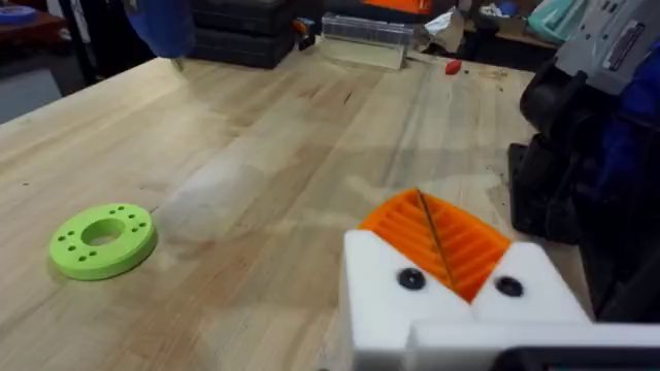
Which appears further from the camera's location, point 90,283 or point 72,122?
point 72,122

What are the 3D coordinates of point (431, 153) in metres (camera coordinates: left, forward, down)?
(-0.154, 0.555, -0.054)

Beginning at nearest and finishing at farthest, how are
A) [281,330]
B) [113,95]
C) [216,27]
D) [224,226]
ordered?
[281,330] → [224,226] → [113,95] → [216,27]

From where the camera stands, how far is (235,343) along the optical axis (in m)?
0.300

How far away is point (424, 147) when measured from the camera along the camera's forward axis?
0.567m

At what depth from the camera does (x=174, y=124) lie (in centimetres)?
57.2

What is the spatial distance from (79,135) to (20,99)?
3.584 feet

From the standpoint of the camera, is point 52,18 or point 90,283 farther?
point 52,18

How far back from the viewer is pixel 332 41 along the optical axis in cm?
82.9

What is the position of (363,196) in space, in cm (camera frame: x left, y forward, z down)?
(-4.5, 46.2, 0.8)

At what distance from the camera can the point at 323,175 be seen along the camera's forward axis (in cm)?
49.1

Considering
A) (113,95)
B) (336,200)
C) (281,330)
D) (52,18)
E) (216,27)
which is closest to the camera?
(281,330)

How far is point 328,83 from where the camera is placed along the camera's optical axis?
2.419 ft

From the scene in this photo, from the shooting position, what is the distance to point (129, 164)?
485 mm

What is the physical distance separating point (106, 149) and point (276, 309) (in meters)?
0.350

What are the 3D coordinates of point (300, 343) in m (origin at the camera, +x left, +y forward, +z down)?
(0.021, 0.304, 0.125)

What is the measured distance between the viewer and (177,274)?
350 mm

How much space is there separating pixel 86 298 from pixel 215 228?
129 millimetres

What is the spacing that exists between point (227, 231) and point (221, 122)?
24.8cm

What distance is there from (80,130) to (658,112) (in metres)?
0.681

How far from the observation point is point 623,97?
1.147 feet

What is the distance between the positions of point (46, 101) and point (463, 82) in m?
1.431
